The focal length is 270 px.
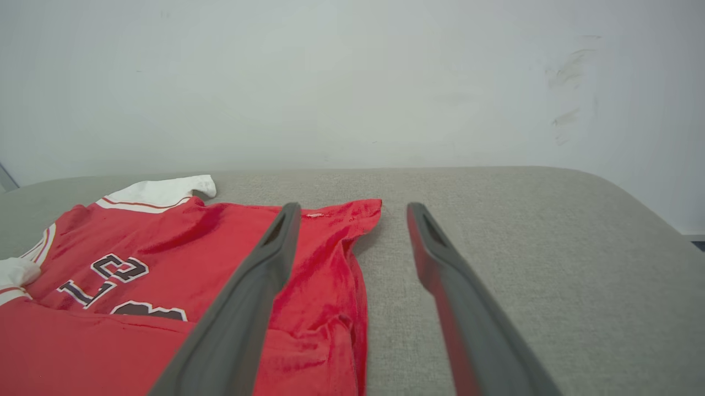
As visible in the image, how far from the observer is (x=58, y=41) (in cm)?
52.2

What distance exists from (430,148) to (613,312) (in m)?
0.410

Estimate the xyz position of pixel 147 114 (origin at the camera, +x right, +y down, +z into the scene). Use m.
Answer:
(-0.454, -0.178, 0.587)

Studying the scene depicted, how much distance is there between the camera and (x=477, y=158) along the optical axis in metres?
0.559

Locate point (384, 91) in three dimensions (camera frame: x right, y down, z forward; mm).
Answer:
(61, -196, 513)

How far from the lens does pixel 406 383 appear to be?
0.552 feet

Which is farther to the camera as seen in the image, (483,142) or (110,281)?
(483,142)

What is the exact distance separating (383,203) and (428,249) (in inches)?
9.87

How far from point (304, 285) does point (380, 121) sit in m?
0.397

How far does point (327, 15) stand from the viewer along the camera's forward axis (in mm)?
458

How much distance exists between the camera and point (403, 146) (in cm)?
56.5

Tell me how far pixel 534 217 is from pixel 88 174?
1000mm

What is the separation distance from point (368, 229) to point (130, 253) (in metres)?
0.249

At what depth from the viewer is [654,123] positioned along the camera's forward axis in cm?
48.2

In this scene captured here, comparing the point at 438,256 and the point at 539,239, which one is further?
the point at 539,239

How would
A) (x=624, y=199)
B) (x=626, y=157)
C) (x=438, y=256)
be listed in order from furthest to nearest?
(x=626, y=157) → (x=624, y=199) → (x=438, y=256)

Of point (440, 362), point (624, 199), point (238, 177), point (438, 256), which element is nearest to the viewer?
point (438, 256)

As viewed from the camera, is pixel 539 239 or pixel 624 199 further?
pixel 624 199

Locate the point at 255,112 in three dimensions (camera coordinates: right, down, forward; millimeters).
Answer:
(-200, -171, 559)

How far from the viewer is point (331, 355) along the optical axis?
0.590ft

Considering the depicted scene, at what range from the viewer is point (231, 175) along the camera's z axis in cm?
44.1

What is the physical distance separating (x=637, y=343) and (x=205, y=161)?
73.5 cm

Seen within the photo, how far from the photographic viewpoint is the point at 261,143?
0.594m
